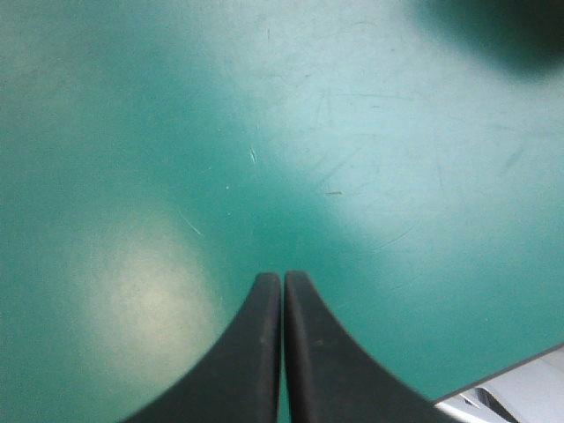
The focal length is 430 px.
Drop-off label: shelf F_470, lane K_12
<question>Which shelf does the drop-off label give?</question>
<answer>The drop-off label gives shelf F_470.</answer>
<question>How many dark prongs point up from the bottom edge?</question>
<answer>Two.</answer>
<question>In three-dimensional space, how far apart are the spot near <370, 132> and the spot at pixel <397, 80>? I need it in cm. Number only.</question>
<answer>3.3</answer>
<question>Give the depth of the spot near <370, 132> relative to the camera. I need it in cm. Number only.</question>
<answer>24.8</answer>
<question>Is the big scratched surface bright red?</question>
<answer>No, it's green.</answer>
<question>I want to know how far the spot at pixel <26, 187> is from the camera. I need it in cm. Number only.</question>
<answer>26.6</answer>
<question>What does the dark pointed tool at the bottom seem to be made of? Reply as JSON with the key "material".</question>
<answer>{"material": "plastic"}</answer>
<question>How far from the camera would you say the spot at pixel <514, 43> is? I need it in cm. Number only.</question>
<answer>24.2</answer>
